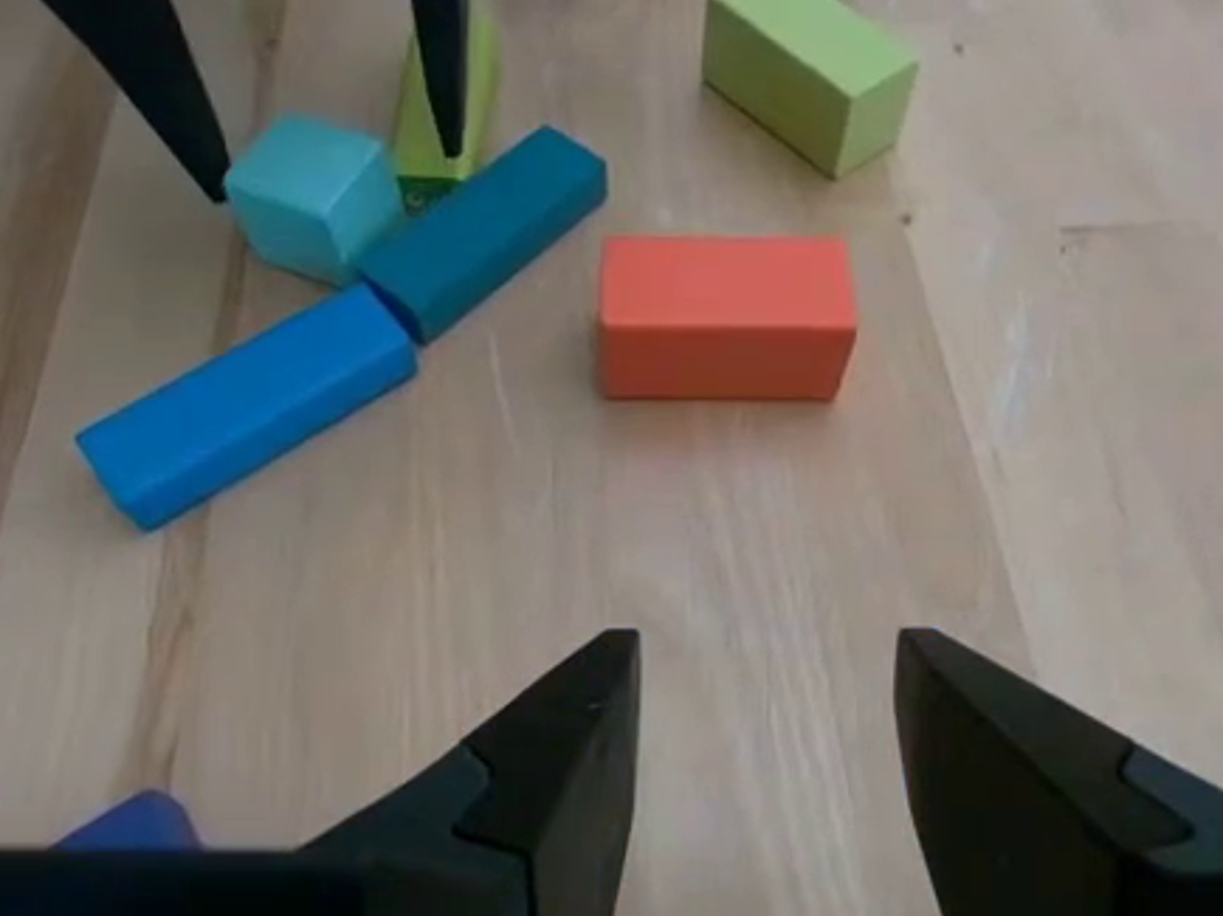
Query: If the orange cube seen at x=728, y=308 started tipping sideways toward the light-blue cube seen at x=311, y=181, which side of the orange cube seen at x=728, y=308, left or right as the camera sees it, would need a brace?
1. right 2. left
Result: 2
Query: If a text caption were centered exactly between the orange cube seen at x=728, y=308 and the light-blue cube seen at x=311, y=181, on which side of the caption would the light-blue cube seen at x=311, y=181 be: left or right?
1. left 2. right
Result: 1
